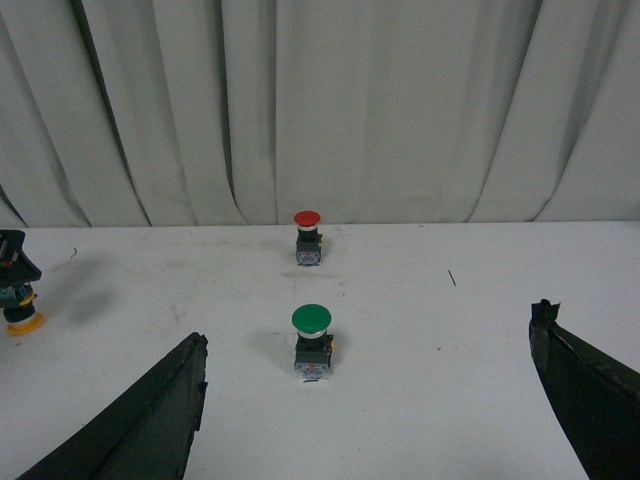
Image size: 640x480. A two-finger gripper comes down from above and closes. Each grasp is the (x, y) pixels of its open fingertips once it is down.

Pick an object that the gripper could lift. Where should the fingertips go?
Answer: [[282, 340], [341, 338]]

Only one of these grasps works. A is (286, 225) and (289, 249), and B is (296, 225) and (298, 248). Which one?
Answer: B

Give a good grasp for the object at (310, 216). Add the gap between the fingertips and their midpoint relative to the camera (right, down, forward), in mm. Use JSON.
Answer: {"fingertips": [[288, 236], [328, 235]], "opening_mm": 59, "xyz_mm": [-18, -13, 582]}

